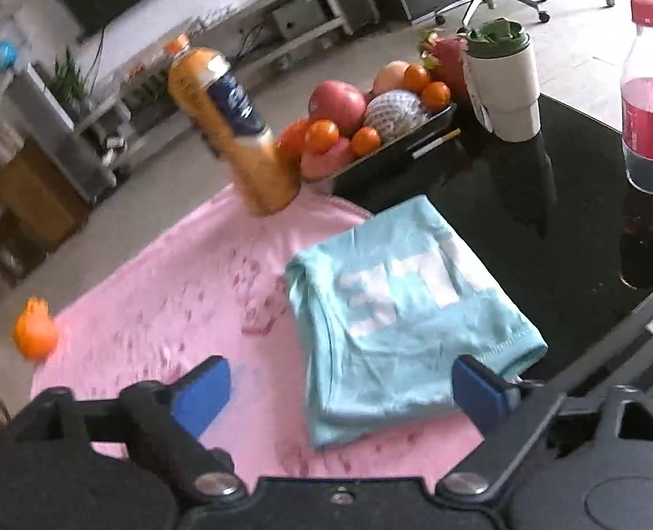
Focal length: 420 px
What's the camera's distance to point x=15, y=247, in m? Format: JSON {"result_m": 2.17}
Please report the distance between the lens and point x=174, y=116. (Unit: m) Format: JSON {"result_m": 2.23}
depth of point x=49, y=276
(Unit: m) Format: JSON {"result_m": 2.07}
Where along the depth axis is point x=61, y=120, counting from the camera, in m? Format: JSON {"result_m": 1.99}
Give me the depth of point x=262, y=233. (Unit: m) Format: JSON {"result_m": 0.61}
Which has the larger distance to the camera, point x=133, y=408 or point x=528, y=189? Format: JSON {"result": "point x=528, y=189"}
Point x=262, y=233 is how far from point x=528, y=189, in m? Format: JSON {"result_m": 0.37}
